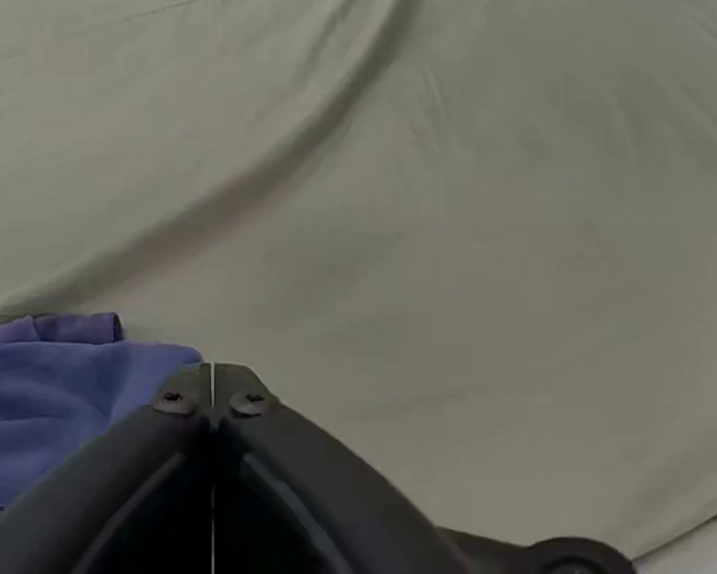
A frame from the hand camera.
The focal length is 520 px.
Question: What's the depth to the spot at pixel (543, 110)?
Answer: Around 384 mm

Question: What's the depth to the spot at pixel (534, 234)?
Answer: Around 328 mm

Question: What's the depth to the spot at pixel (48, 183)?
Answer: Around 349 mm

